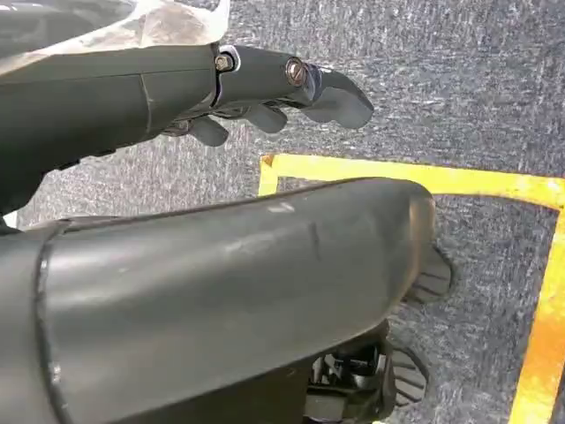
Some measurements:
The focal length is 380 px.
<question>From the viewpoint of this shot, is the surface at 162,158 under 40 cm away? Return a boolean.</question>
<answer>false</answer>
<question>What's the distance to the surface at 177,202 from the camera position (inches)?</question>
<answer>34.9 in</answer>
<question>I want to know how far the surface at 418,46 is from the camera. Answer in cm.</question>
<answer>58.7 cm</answer>
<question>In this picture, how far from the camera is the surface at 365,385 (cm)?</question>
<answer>24.2 cm</answer>
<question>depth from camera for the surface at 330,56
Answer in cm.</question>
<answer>66.0 cm</answer>
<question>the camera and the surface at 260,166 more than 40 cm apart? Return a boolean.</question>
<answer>true</answer>
